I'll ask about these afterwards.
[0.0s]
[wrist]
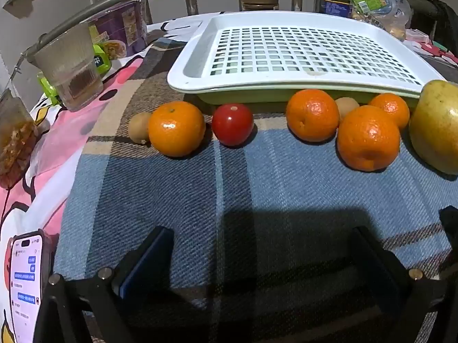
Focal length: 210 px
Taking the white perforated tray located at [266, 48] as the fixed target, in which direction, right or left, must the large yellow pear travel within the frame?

left

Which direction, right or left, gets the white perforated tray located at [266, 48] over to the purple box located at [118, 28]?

left

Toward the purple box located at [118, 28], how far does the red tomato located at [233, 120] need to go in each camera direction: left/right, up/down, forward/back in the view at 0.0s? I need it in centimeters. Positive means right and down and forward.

[-21.5, -19.8, 10.0]

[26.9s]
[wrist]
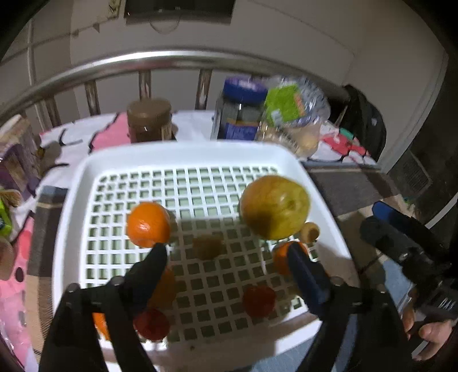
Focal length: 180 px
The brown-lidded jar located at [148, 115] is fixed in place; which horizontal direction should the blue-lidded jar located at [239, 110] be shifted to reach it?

left

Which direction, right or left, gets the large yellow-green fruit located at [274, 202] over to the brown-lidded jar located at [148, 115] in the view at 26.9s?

left

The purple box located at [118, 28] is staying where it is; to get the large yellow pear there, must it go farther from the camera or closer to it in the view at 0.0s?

farther

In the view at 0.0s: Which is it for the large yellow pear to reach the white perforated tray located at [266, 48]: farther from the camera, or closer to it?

farther

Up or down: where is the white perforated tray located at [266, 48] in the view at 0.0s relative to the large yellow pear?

up

